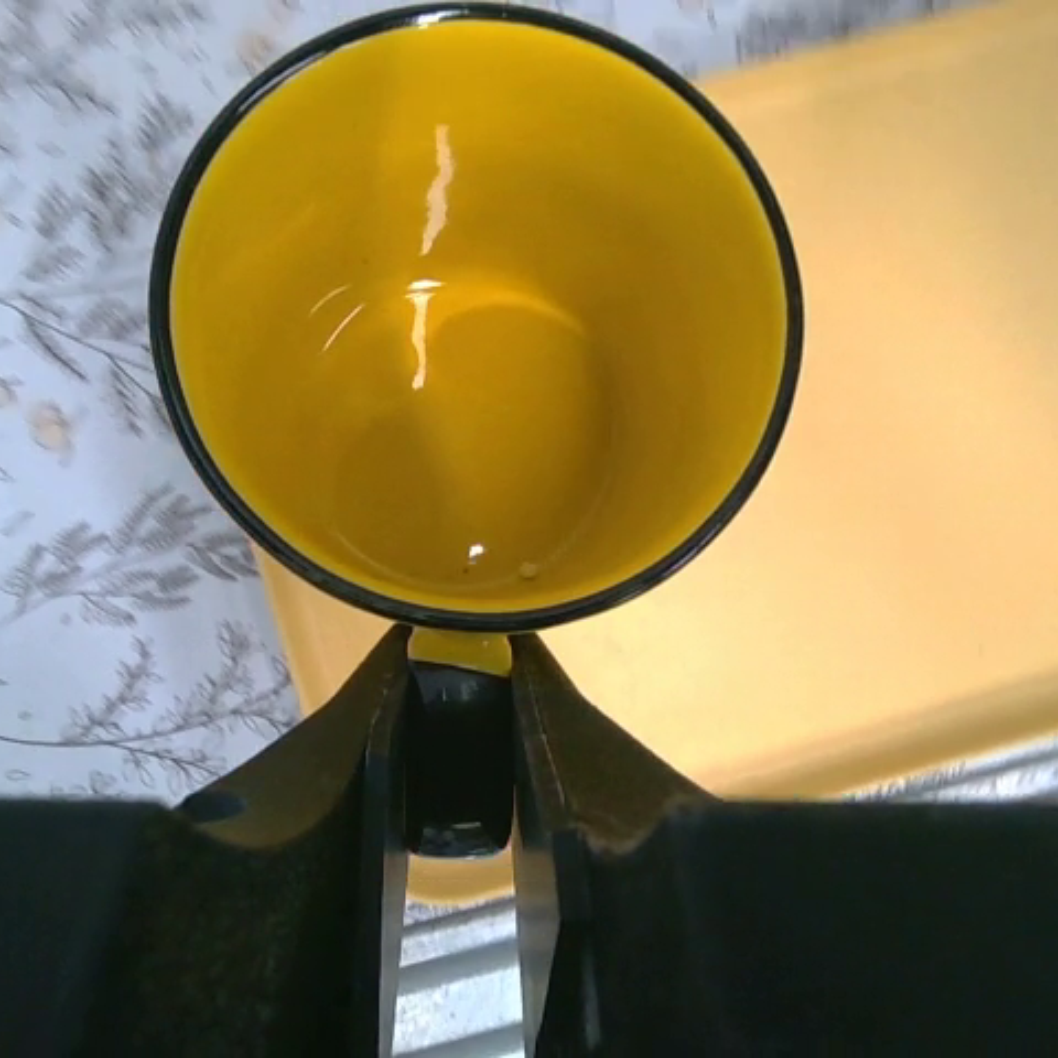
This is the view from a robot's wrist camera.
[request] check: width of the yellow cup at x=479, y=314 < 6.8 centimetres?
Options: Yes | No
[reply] No
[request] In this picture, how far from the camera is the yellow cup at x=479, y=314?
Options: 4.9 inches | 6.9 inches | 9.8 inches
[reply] 6.9 inches
